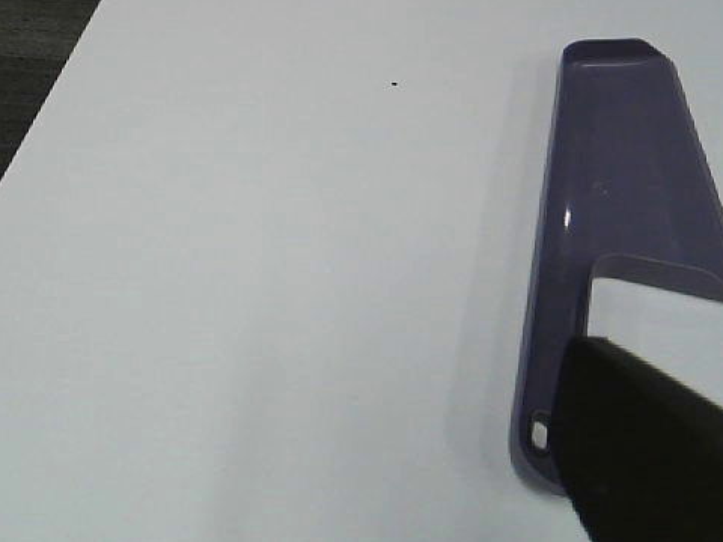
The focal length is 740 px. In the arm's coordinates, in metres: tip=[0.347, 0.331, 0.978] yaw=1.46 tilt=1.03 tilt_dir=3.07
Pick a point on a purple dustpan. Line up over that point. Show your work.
Purple dustpan: at (622, 211)
Where the gripper would land: below the image
Error right in the image ≈ 0.207 m
Error up in the image ≈ 0.216 m
Image right, in the arm's axes = (cos(yaw), sin(yaw)) = (cos(1.46), sin(1.46)) = (0.111, 0.994)
Image up, in the arm's axes = (-sin(yaw), cos(yaw)) = (-0.994, 0.111)
Move = error right · image right + error up · image up = 0.207 · (0.111, 0.994) + 0.216 · (-0.994, 0.111) = (-0.192, 0.230) m
Goal = tip + move = (0.347, 0.331) + (-0.192, 0.230) = (0.155, 0.561) m
Distance to move = √((-0.192)² + 0.230²) = 0.300 m
Lined up before moving (within 0.02 m)? 0.300 ≥ 0.02, so no
